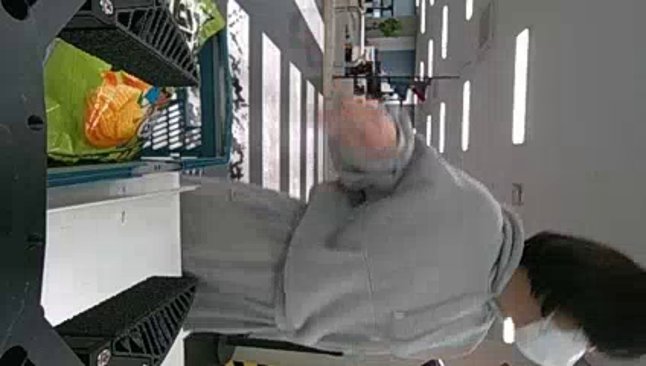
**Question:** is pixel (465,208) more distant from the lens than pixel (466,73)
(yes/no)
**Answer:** no

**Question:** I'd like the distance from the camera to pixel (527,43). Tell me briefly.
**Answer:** Relative to the camera, pixel (527,43) sits at a depth of 11.9 feet.

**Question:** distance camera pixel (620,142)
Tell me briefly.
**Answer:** The camera is separated from pixel (620,142) by 7.3 feet.

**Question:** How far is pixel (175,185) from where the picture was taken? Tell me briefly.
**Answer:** The distance from the camera to pixel (175,185) is 1.9 feet.

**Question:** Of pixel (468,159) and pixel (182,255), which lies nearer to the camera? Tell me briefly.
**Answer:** Measured from the camera, the closer of pixel (468,159) and pixel (182,255) is pixel (182,255).

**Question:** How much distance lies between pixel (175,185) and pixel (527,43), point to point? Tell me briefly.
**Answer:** As the crow flies, pixel (175,185) to pixel (527,43) is 14.0 feet.

